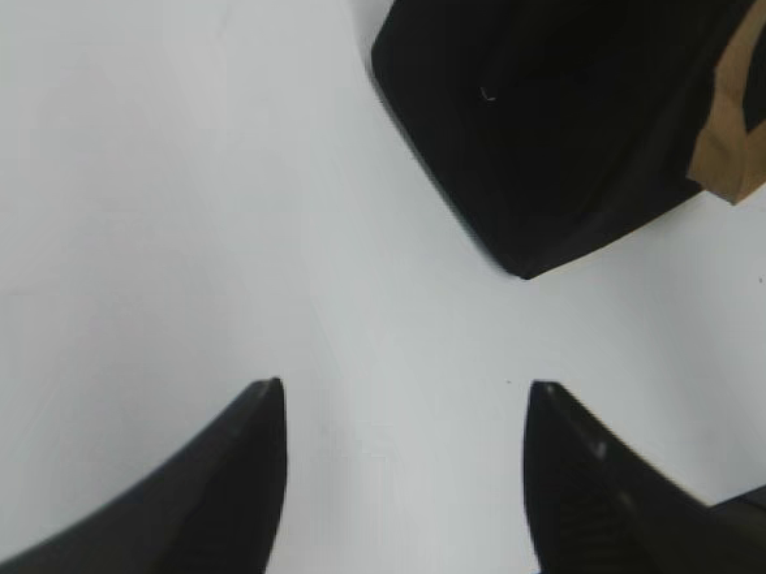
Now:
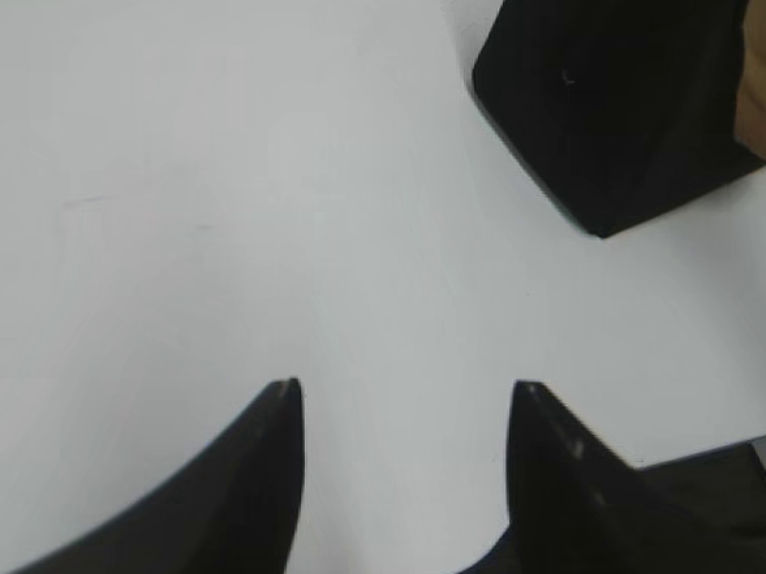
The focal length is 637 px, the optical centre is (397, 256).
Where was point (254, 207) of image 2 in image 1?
[42, 277]
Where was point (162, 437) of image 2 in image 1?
out of view
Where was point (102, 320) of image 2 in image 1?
out of view
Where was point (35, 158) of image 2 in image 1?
out of view
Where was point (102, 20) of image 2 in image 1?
out of view
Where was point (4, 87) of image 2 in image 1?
out of view
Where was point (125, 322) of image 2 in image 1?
out of view
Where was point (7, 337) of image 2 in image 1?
out of view
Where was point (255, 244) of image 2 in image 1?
[47, 332]
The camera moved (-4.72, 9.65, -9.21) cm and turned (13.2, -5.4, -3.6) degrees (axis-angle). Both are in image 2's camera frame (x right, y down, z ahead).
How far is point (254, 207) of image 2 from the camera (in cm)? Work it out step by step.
In image 1: (42, 277)
Lens distortion: small
Without the rotation = (42, 277) rotated by (-13.2, 5.4, 3.6) degrees = (103, 403)
Parallax in y = 403 - 207 = 196 px
Pixels from centre = 403 - 256 = 147 px
Depth = (focal length * move down - pixels from centre * move ahead) / parallax = (637 * 9.65 - 147 * (-9.21)) / 196 = (6147.05 - (-1353.87)) / 196 = 7500.92 / 196 = 38.3 cm
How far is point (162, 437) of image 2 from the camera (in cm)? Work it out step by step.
In image 1: out of view, so can't triangulate
Depth ≈ 31.7 cm
